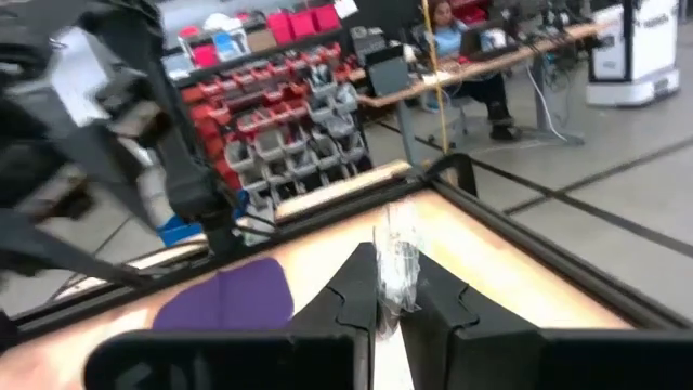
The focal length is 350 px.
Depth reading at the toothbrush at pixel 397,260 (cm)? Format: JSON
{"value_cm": 8.9}
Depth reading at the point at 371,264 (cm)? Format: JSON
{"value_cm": 8.6}
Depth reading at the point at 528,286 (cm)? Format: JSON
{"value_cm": 35.8}
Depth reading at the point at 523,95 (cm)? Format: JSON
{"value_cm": 360.0}
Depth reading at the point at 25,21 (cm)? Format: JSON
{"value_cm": 30.6}
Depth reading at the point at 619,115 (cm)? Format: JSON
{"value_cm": 277.4}
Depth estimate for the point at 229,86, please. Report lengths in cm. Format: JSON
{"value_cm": 199.5}
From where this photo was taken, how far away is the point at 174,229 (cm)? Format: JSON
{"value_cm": 214.6}
